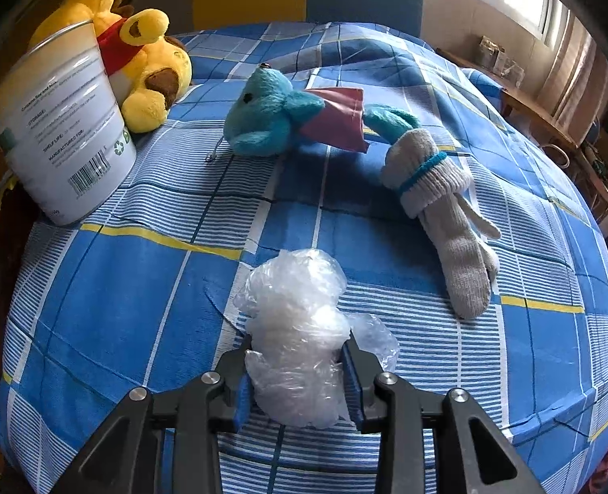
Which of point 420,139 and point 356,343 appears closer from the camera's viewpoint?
point 356,343

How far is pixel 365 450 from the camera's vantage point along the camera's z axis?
0.08 m

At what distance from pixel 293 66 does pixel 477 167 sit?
354 mm

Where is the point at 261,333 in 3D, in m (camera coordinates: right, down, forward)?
(-0.016, 0.034, 0.091)

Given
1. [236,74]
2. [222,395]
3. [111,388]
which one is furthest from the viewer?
[236,74]

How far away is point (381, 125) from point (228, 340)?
0.17 metres

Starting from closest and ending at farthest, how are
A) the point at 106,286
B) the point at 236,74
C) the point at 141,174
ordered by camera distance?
the point at 106,286 < the point at 141,174 < the point at 236,74

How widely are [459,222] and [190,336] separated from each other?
17.2 cm

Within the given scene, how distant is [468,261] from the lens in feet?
0.42

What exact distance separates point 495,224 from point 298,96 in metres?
0.19

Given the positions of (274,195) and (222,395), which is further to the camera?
(274,195)

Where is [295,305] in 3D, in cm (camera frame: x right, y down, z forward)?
(-0.3, 2.2, 9.1)

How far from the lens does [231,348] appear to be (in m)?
0.11

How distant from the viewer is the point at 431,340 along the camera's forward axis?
0.388 feet

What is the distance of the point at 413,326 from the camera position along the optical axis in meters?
0.12

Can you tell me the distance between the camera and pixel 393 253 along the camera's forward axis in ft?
0.49

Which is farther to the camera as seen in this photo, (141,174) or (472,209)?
(141,174)

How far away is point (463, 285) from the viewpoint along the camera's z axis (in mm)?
127

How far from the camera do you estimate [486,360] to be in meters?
0.11

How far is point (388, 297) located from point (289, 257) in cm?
6.5

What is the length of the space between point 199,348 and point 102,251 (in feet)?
0.37

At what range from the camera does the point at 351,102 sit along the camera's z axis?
0.14m

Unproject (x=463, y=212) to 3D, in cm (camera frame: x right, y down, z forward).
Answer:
(10.4, -2.5, 13.6)
